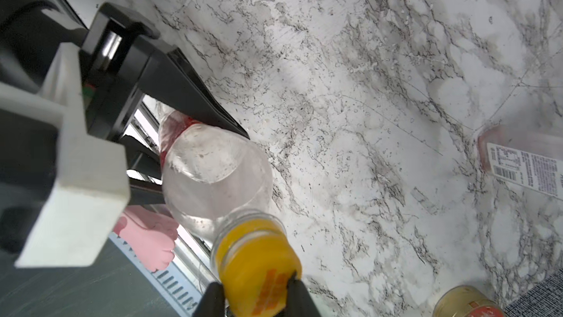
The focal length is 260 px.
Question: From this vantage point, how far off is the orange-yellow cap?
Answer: Roughly 86 millimeters

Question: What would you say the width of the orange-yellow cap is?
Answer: Roughly 26 millimeters

